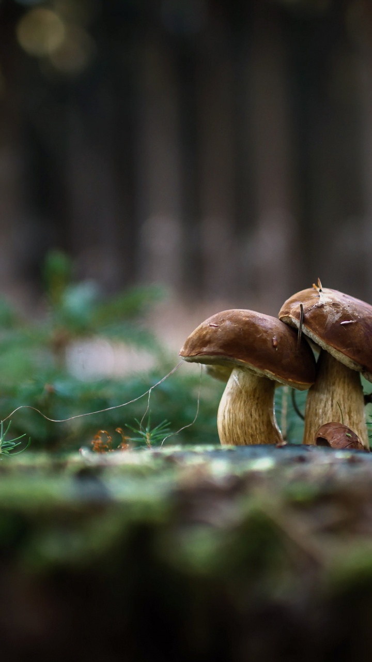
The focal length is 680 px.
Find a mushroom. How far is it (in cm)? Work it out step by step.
Position in the image: (251, 370)
Edge pixels: (239, 310), (264, 442)
Size in the image = √((264 − 239)² + (442 − 310)²) = 134 px
Actual size ≈ 8.0 cm
Distance = focal length × actual size ÷ size in the image = 680 × 8.0 ÷ 134 = 40.6 cm
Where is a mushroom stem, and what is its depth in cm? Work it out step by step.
Position in the image: (335, 400)
Edge pixels: (327, 352), (367, 449)
Size in the image = √((367 − 327)² + (449 − 352)²) = 105 px
Actual size ≈ 6.6 cm
Distance = focal length × actual size ÷ size in the image = 680 × 6.6 ÷ 105 = 42.7 cm
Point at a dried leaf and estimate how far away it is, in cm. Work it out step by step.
Position in the image: (338, 437)
Edge pixels: (316, 432), (362, 444)
Size in the image = √((362 − 316)² + (444 − 432)²) = 48 px
Actual size ≈ 2.8 cm
Distance = focal length × actual size ÷ size in the image = 680 × 2.8 ÷ 48 = 39.7 cm
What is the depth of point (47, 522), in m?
0.219
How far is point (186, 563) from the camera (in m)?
0.214
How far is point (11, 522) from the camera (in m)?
0.218
